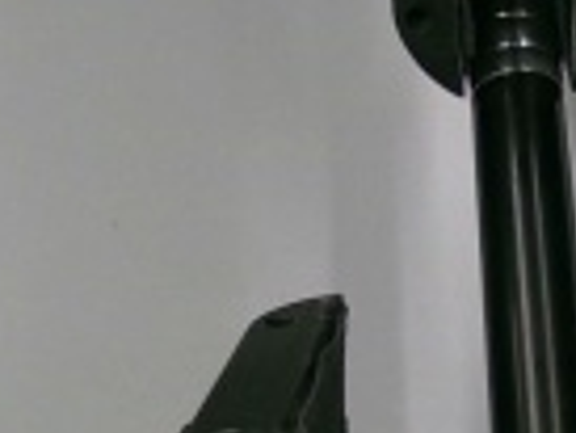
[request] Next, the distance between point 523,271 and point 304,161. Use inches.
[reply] Just about 3.7 inches.
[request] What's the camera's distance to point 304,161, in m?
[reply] 0.193 meters or so.
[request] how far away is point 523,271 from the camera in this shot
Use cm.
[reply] Its depth is about 10.4 centimeters.
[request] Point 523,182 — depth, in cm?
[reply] About 10.8 centimeters from the camera.
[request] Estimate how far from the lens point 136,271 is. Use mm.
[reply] Approximately 188 millimeters.
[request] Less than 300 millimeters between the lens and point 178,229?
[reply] yes
